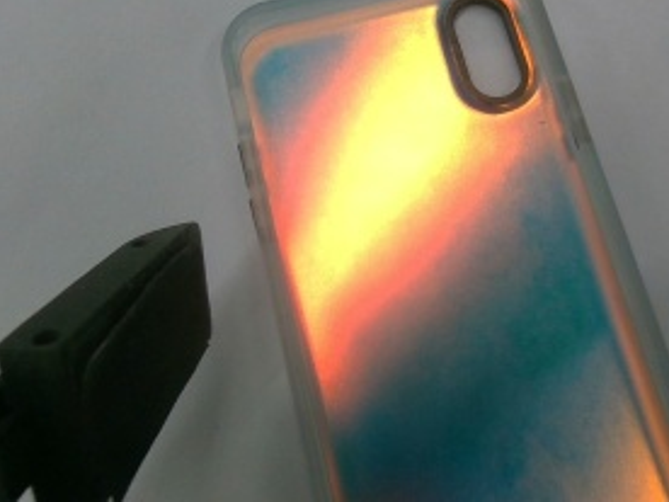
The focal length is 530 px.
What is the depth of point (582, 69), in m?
0.128
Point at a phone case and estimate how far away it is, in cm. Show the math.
Position in the image: (485, 386)
Edges: (278, 301), (615, 221)
Apparent size = sqrt((615 - 278)**2 + (301 - 221)**2) = 346 px
True size ~ 7.8 cm
Distance from the camera = focal length * true size / apparent size = 530 * 7.8 / 346 = 11.9 cm
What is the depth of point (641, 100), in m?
0.126
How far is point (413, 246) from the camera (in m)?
0.118
